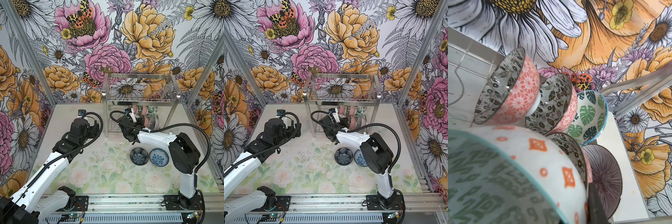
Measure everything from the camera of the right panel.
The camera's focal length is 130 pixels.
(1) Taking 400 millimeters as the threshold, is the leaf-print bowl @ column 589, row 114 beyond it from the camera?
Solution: nope
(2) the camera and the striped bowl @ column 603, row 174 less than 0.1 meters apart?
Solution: nope
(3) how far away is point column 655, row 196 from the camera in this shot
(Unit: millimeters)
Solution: 411
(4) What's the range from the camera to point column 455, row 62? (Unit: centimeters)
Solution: 23.3
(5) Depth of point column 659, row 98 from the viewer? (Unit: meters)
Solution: 0.484
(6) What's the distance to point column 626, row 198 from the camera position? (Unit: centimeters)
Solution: 33.4
